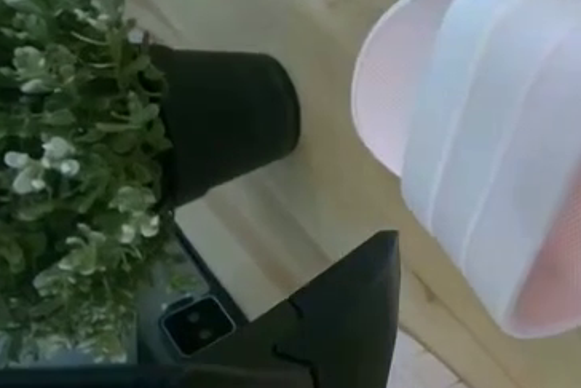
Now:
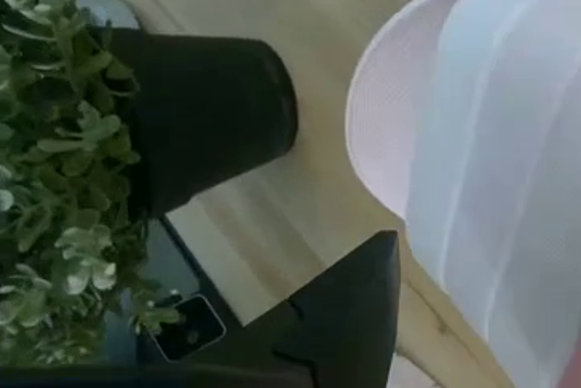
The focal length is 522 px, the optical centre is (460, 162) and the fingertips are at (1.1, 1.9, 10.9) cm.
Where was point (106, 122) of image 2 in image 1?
[147, 110]
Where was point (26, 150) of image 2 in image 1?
[84, 133]
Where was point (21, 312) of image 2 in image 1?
[82, 259]
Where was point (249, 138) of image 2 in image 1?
[259, 136]
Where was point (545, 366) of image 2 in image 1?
[508, 278]
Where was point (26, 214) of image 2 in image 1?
[86, 182]
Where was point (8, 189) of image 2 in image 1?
[74, 159]
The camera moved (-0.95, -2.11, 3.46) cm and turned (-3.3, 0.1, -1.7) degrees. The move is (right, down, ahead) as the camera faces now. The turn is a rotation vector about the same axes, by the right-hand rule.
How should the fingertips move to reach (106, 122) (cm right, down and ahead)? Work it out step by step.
In image 1: (147, 110)
Lens distortion: small
Corrected for the turn = (147, 110) rotated by (3.3, -0.1, 1.7) degrees = (145, 70)
Disparity in y = 70 - 122 = -52 px
Pixels from centre = 70 - 162 = -92 px
Depth = (focal length × move down - pixels from centre × move ahead) / disparity = (522 × (-2.11) - (-92) × 3.46) / (-52) = (-1101.42 - (-318.32)) / (-52) = -783.1 / (-52) = 15.1 cm
Right of the camera = (x - centre x) × depth / focal length = (106 - 460) × 15.1 / 522 = -10.2 cm
Down from the camera = (y - centre y) × depth / focal length = (122 - 162) × 15.1 / 522 = -1.2 cm
From the fingertips = (right, down, depth) - fingertips = (-10.2, -1.2, 15.1) - (1.1, 1.9, 10.9) = (-11.3, -3.1, 4.2) cm
Between the fingers? no
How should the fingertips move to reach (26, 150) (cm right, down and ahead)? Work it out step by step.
In image 1: (84, 133)
Lens distortion: small
Corrected for the turn = (84, 133) rotated by (3.3, -0.1, 1.7) degrees = (82, 91)
Disparity in y = 91 - 150 = -59 px
Pixels from centre = 91 - 162 = -71 px
Depth = (focal length × move down - pixels from centre × move ahead) / disparity = (522 × (-2.11) - (-71) × 3.46) / (-59) = (-1101.42 - (-245.66)) / (-59) = -855.76 / (-59) = 14.5 cm
Right of the camera ≈ -12.3 cm
Down from the camera ≈ -0.3 cm
From the fingertips = (right, down, depth) - fingertips = (-12.3, -0.3, 14.5) - (1.1, 1.9, 10.9) = (-13.4, -2.2, 3.6) cm
Between the fingers? no
